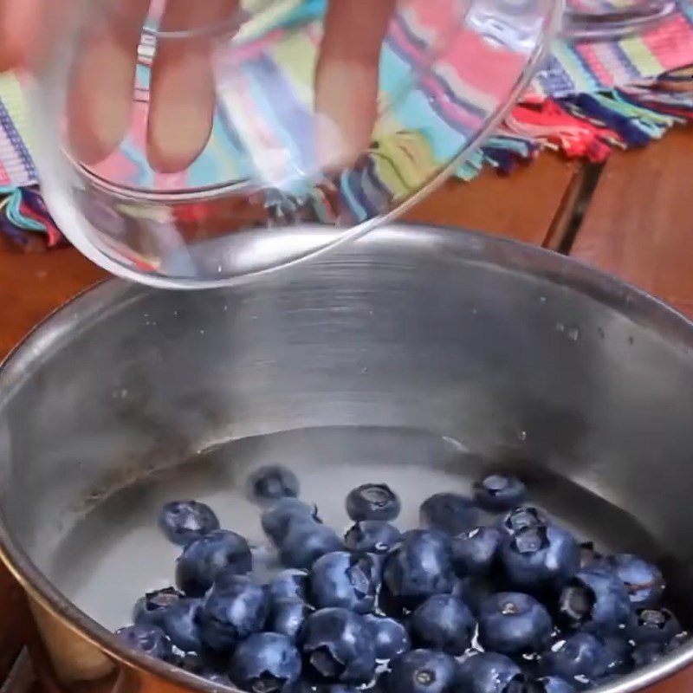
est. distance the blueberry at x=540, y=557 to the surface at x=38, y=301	128 millimeters
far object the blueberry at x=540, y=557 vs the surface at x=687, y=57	the surface at x=687, y=57
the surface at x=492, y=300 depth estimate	409 millimeters
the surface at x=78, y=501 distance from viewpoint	399 millimeters
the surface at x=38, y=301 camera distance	417 millimeters
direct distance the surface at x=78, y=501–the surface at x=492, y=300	101 millimeters
